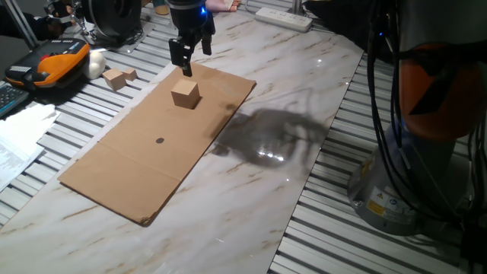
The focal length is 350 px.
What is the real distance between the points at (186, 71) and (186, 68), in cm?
0.7
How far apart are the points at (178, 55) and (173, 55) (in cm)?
1.5
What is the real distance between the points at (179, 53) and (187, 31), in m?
0.05
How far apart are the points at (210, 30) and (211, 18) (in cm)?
3.6
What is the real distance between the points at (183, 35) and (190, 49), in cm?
3.6
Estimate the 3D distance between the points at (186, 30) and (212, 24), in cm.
10.5
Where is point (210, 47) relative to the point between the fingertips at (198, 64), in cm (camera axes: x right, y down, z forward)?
2.8, -4.2, 0.7
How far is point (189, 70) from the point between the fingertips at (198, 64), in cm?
5.2
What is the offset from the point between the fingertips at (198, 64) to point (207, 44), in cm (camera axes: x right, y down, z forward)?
2.2, -4.8, 0.2
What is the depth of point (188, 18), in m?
0.71
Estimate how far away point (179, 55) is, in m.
0.74
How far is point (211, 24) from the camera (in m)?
0.81
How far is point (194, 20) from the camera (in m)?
0.72
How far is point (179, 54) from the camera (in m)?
0.74
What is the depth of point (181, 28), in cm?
72.9
